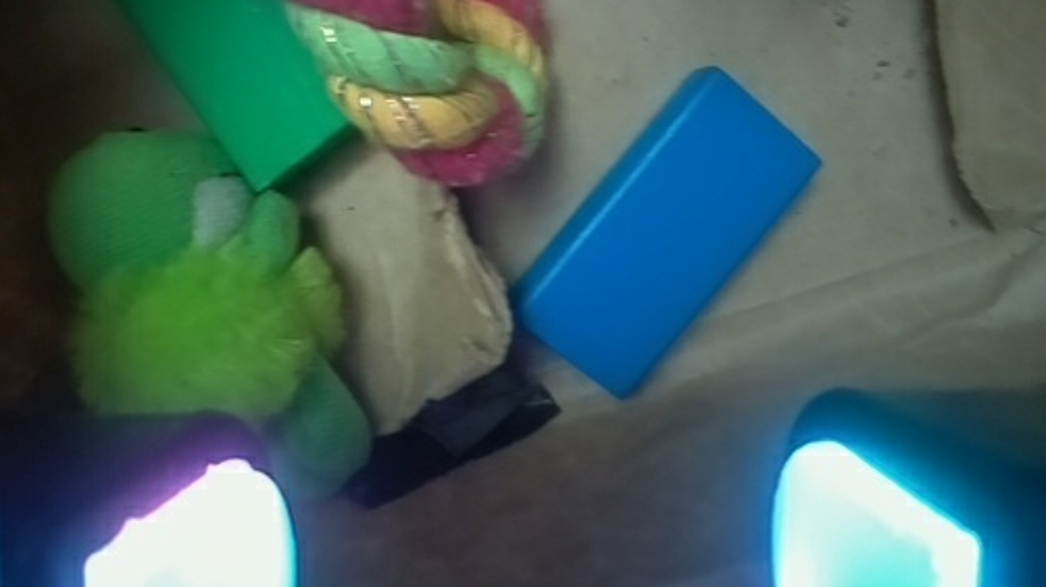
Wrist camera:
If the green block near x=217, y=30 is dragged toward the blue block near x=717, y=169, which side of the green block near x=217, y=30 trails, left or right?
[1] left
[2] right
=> 1
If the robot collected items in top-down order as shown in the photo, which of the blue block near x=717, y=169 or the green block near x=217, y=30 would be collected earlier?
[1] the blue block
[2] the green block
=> 2
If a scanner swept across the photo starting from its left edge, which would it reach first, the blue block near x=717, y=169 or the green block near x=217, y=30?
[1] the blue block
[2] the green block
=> 2
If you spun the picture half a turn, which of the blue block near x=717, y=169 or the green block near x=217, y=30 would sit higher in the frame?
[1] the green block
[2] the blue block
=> 2
